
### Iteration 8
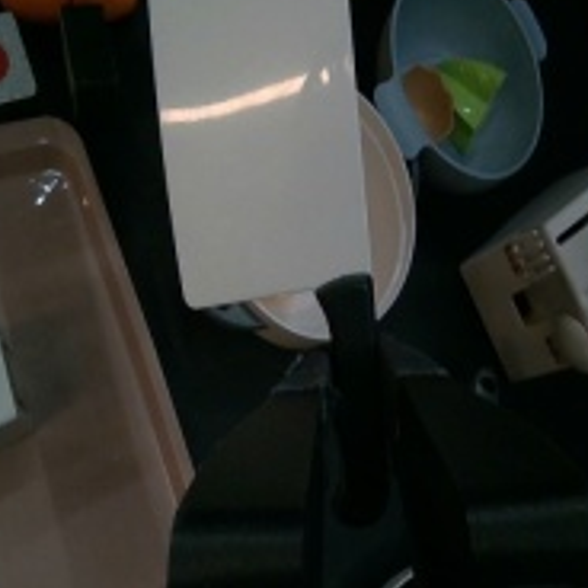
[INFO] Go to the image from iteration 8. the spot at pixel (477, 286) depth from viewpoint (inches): 13.9

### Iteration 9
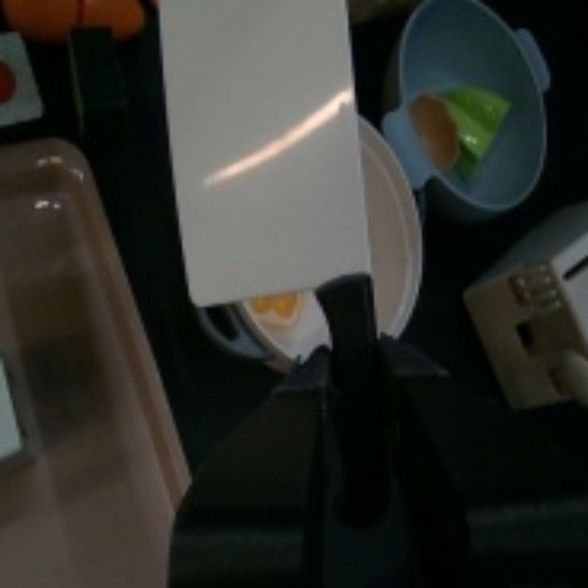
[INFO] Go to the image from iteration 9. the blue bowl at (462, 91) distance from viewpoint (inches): 14.1
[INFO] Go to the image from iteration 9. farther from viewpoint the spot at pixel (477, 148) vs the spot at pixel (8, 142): spot at pixel (477, 148)
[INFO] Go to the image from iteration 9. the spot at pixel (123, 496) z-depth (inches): 10.8
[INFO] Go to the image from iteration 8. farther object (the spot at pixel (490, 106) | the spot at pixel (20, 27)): spot at pixel (490, 106)
